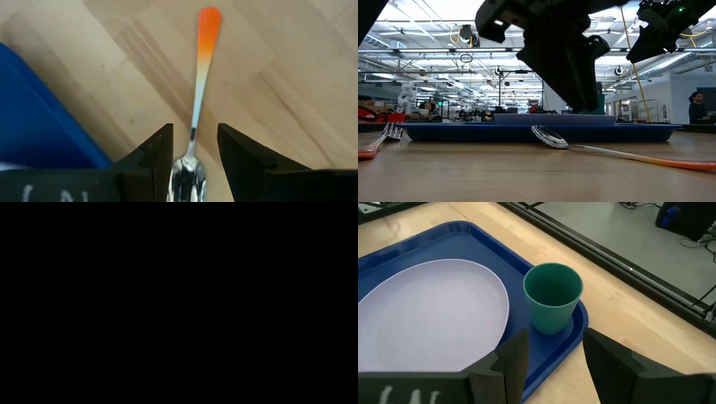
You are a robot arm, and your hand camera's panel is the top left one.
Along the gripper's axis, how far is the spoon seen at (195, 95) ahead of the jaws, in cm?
4.3 cm
